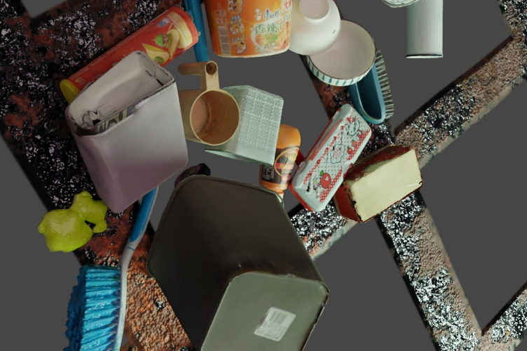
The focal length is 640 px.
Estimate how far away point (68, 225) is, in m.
0.922
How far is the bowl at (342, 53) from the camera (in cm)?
111.3
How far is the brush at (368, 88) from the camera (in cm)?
116.4
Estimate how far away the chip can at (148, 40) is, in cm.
95.0
